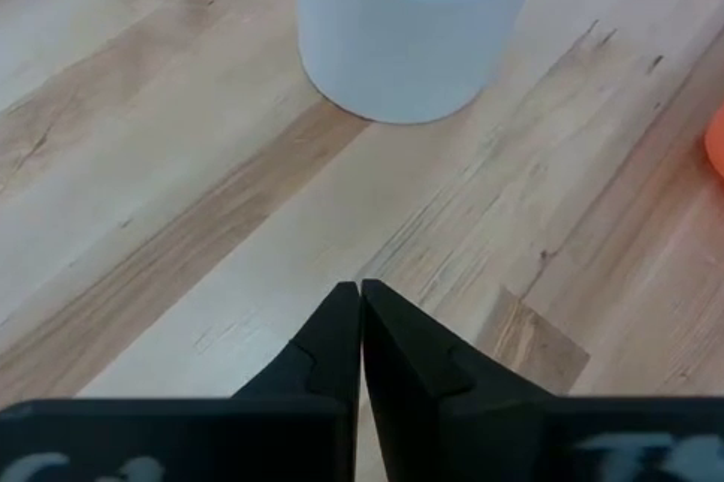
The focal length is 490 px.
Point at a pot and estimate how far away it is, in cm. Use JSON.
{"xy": [407, 18], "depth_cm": 17.5}
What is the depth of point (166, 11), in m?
0.26
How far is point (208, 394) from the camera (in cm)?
17.5
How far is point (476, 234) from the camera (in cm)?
20.4
